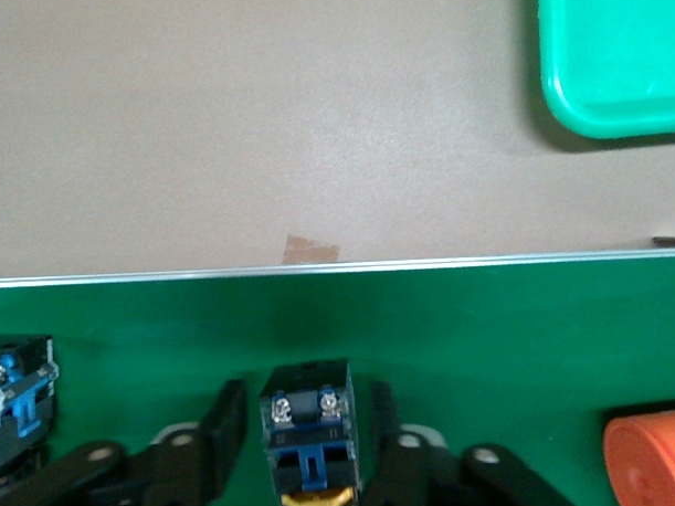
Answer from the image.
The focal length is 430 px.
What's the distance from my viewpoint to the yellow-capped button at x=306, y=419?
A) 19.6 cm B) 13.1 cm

B

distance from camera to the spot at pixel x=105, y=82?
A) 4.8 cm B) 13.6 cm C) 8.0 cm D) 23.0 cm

D

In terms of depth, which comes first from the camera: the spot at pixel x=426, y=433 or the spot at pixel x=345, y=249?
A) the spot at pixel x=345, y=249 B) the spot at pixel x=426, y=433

B

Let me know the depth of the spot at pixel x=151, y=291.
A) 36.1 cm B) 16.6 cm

B

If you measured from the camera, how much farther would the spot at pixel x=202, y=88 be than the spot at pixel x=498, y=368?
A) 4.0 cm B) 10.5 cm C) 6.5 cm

C

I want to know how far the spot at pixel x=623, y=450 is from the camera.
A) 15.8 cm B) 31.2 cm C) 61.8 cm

A

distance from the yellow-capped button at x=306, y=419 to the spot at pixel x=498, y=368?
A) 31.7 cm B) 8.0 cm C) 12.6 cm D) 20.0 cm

B

